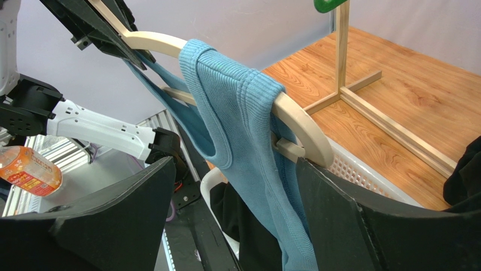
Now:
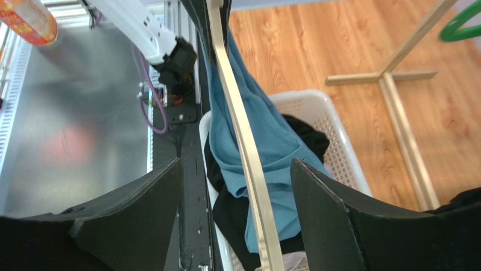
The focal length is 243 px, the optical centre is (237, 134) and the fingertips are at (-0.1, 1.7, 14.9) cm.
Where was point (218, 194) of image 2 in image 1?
[239, 242]
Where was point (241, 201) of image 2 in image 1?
[262, 236]
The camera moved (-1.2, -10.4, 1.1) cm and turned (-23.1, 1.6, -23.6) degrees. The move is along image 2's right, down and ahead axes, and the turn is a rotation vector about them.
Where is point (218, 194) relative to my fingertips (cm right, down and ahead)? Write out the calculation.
In image 1: (239, 242)
Lens distortion: small
Corrected for the turn = (239, 242) rotated by (23.1, -1.6, 23.6) degrees = (212, 132)
Parallax in y = 132 - 194 = -62 px
Pixels from centre = 132 - 134 = -2 px
Depth = (focal length × move down - pixels from centre × move ahead) / parallax = (243 × (-10.4) - (-2) × 1.1) / (-62) = (-2527.2 - (-2.2)) / (-62) = -2525 / (-62) = 40.7 cm
Right of the camera = (x - centre x) × depth / focal length = (218 - 237) × 40.7 / 243 = -3.2 cm
Down from the camera = (y - centre y) × depth / focal length = (194 - 134) × 40.7 / 243 = 10.0 cm
Offset = (right, down, depth) - fingertips = (-3.2, 10.0, 40.7) - (-0.1, 1.7, 14.9) = (-3.1, 8.3, 25.8) cm
Between the fingers? no
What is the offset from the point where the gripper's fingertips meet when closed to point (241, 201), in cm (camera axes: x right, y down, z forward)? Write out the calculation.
In image 1: (262, 236)
Lens distortion: small
Corrected for the turn = (262, 236) rotated by (23.1, -1.6, 23.6) degrees = (233, 135)
Parallax in y = 135 - 201 = -66 px
Pixels from centre = 135 - 134 = 1 px
Depth = (focal length × move down - pixels from centre × move ahead) / parallax = (243 × (-10.4) - 1 × 1.1) / (-66) = (-2527.2 - 1.1) / (-66) = -2528.3 / (-66) = 38.3 cm
Right of the camera = (x - centre x) × depth / focal length = (241 - 237) × 38.3 / 243 = 0.6 cm
Down from the camera = (y - centre y) × depth / focal length = (201 - 134) × 38.3 / 243 = 10.6 cm
Offset = (right, down, depth) - fingertips = (0.6, 10.6, 38.3) - (-0.1, 1.7, 14.9) = (0.7, 8.9, 23.4) cm
Between the fingers? no
